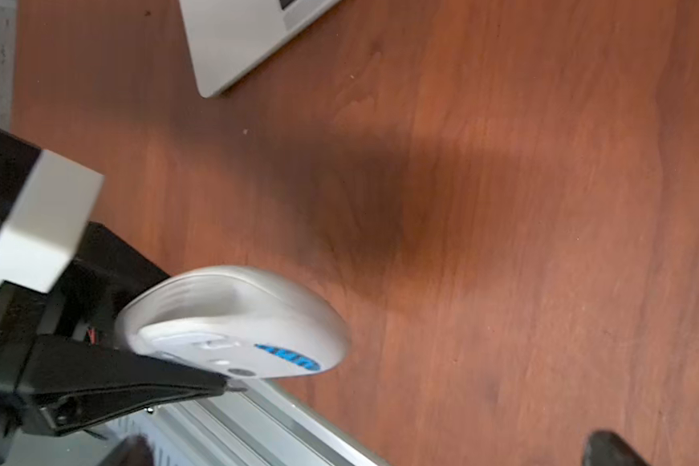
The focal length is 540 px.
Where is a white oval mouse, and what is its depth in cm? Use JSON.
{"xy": [237, 321], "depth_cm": 22.1}
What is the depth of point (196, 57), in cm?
39.2
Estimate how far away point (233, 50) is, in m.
0.365
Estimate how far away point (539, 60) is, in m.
0.242
